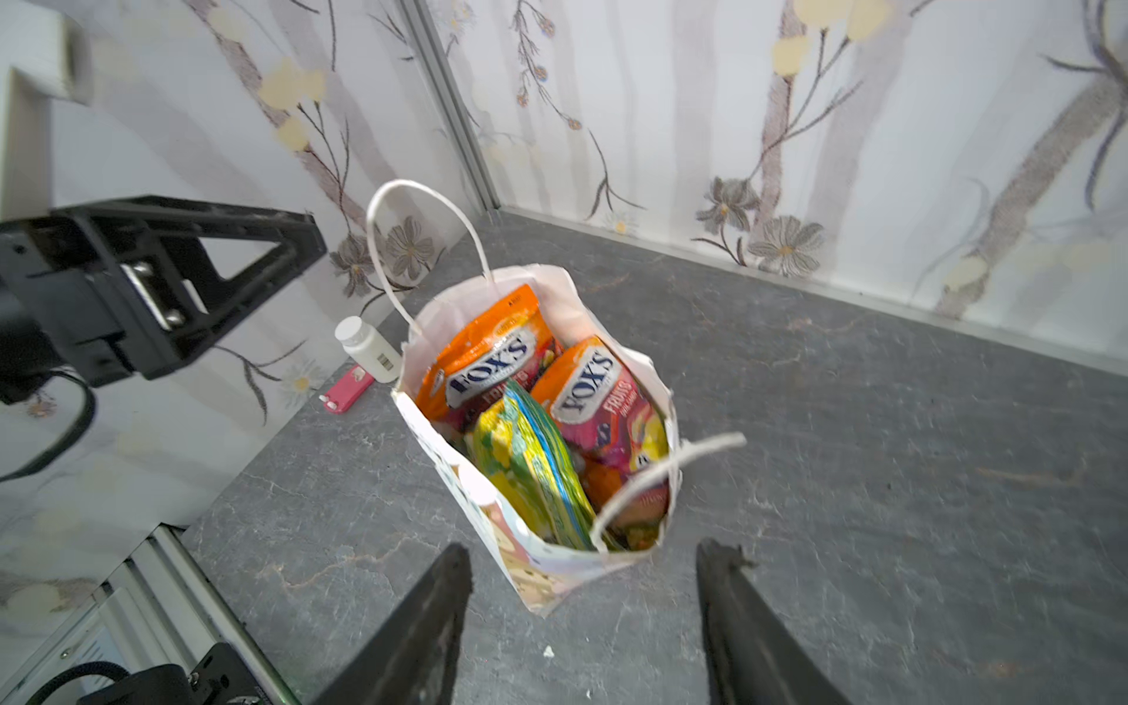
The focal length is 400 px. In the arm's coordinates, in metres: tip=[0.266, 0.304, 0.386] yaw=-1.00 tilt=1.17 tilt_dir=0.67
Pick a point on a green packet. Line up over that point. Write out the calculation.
Green packet: at (514, 442)
Spot straight below the gripper: (658, 658)
Error right in the picture ≈ -0.068 m
Error up in the picture ≈ 0.098 m
Picture right, in the arm's axes = (cos(yaw), sin(yaw)) = (cos(-1.00), sin(-1.00)) = (0.540, -0.841)
Picture up, in the arm's axes = (-sin(yaw), cos(yaw)) = (0.841, 0.540)
Move = error right · picture right + error up · picture up = -0.068 · (0.540, -0.841) + 0.098 · (0.841, 0.540) = (0.046, 0.110) m
Goal = tip + move = (0.266, 0.304) + (0.046, 0.110) = (0.312, 0.414) m
Distance to move = √(0.046² + 0.110²) = 0.119 m
Lined up before moving (within 0.02 m)? 0.119 ≥ 0.02, so no
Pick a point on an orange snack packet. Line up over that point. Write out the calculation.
Orange snack packet: at (507, 343)
Spot straight below the gripper: (658, 658)
Error right in the picture ≈ -0.087 m
Error up in the picture ≈ 0.185 m
Picture right, in the arm's axes = (cos(yaw), sin(yaw)) = (cos(-1.00), sin(-1.00)) = (0.540, -0.841)
Picture up, in the arm's axes = (-sin(yaw), cos(yaw)) = (0.841, 0.540)
Move = error right · picture right + error up · picture up = -0.087 · (0.540, -0.841) + 0.185 · (0.841, 0.540) = (0.109, 0.173) m
Goal = tip + move = (0.266, 0.304) + (0.109, 0.173) = (0.375, 0.477) m
Distance to move = √(0.109² + 0.173²) = 0.204 m
Lined up before moving (within 0.02 m)? 0.204 ≥ 0.02, so no
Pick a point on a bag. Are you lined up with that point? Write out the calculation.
Bag: at (456, 304)
Spot straight below the gripper: (658, 658)
Error right in the picture ≈ -0.129 m
Error up in the picture ≈ 0.218 m
Picture right, in the arm's axes = (cos(yaw), sin(yaw)) = (cos(-1.00), sin(-1.00)) = (0.540, -0.841)
Picture up, in the arm's axes = (-sin(yaw), cos(yaw)) = (0.841, 0.540)
Move = error right · picture right + error up · picture up = -0.129 · (0.540, -0.841) + 0.218 · (0.841, 0.540) = (0.114, 0.226) m
Goal = tip + move = (0.266, 0.304) + (0.114, 0.226) = (0.380, 0.530) m
Distance to move = √(0.114² + 0.226²) = 0.253 m
Lined up (within 0.02 m)? 0.253 ≥ 0.02, so no
